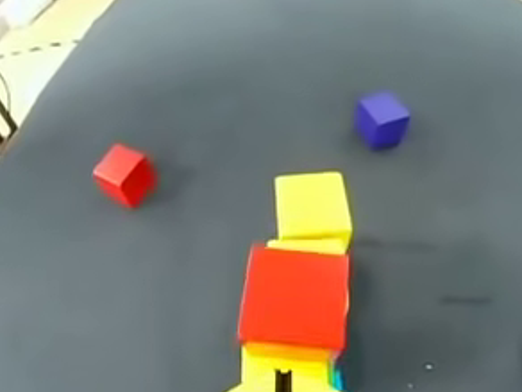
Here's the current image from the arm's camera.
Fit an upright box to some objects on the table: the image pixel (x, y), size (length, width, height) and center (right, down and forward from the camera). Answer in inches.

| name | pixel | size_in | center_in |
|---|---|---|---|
| purple cube | [381, 119] | [1.4, 1.3, 1.1] | [3.6, -2.3, 11.1] |

